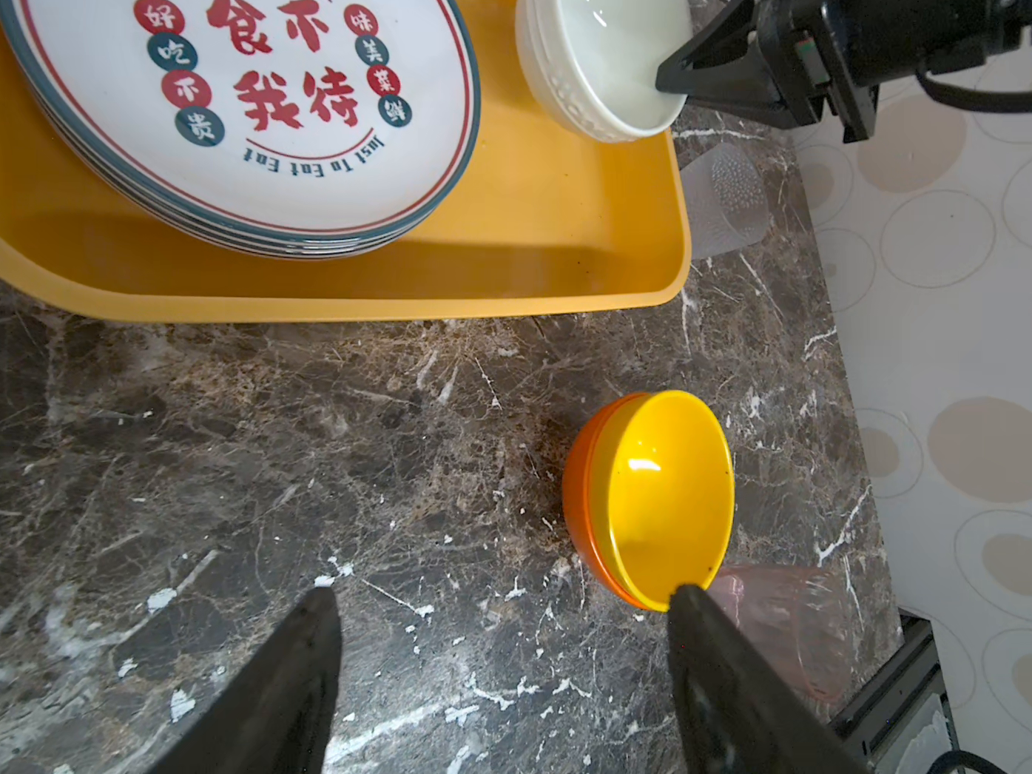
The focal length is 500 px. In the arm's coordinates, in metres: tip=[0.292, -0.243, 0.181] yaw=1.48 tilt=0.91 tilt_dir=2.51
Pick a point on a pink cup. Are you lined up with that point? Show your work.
Pink cup: pixel (791, 628)
Going straight down, the gripper lands at: (291, 544)
Error right in the picture ≈ 0.286 m
Error up in the picture ≈ -0.057 m
Picture right, in the arm's axes = (cos(yaw), sin(yaw)) = (cos(1.48), sin(1.48)) = (0.091, 0.996)
Picture up, in the arm's axes = (-sin(yaw), cos(yaw)) = (-0.996, 0.091)
Move = error right × picture right + error up × picture up = 0.286 × (0.091, 0.996) + (-0.057) × (-0.996, 0.091) = (0.083, 0.280) m
Target = tip + move = (0.292, -0.243) + (0.083, 0.280) = (0.375, 0.037) m
Length of the move = √(0.083² + 0.280²) = 0.292 m
Lined up (within 0.02 m)? 0.292 ≥ 0.02, so no
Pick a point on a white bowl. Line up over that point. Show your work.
White bowl: pixel (598, 20)
Going straight down, the gripper lands at: (291, 544)
Error right in the picture ≈ 0.125 m
Error up in the picture ≈ 0.273 m
Picture right, in the arm's axes = (cos(yaw), sin(yaw)) = (cos(1.48), sin(1.48)) = (0.091, 0.996)
Picture up, in the arm's axes = (-sin(yaw), cos(yaw)) = (-0.996, 0.091)
Move = error right × picture right + error up × picture up = 0.125 × (0.091, 0.996) + 0.273 × (-0.996, 0.091) = (-0.261, 0.149) m
Target = tip + move = (0.292, -0.243) + (-0.261, 0.149) = (0.031, -0.094) m
Length of the move = √((-0.261)² + 0.149²) = 0.301 m
Lined up before moving (within 0.02 m)? 0.301 ≥ 0.02, so no
